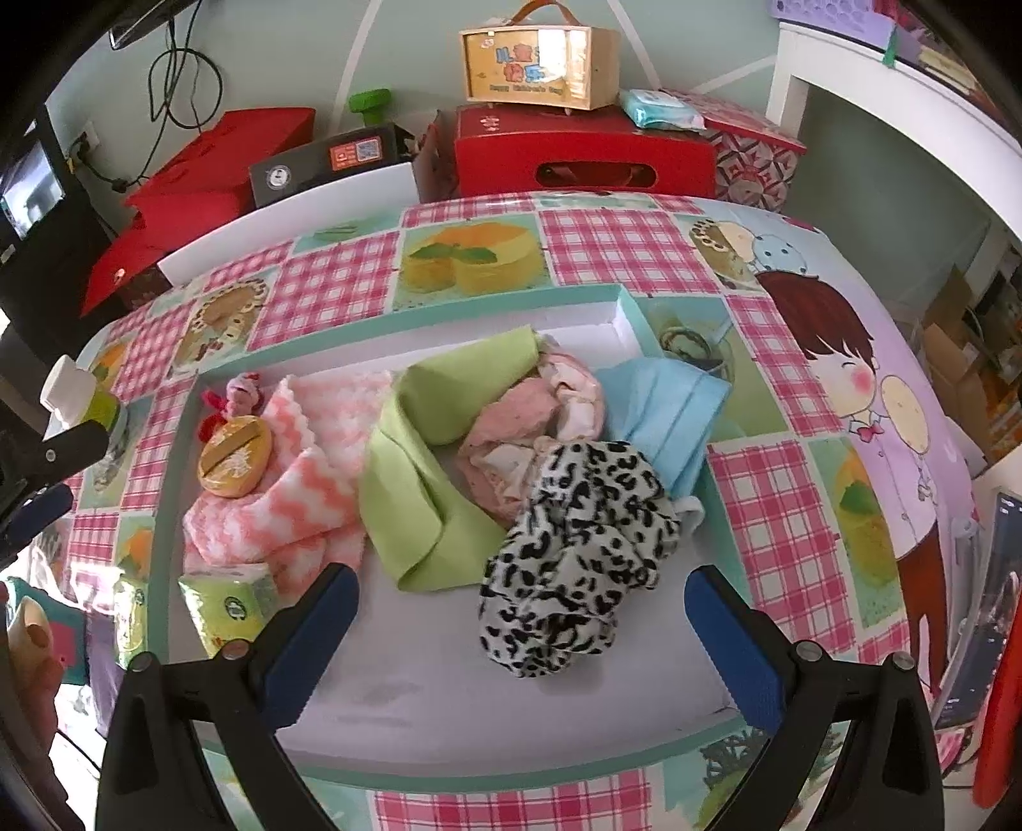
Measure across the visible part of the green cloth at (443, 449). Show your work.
Physical size ≈ 10.8 cm
Endpoints: (417, 591), (462, 346)
Size in pixels = √((462 - 417)² + (591 - 346)²) = 249 px
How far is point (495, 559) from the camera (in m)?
0.138
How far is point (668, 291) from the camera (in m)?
0.249
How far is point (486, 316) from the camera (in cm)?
21.9
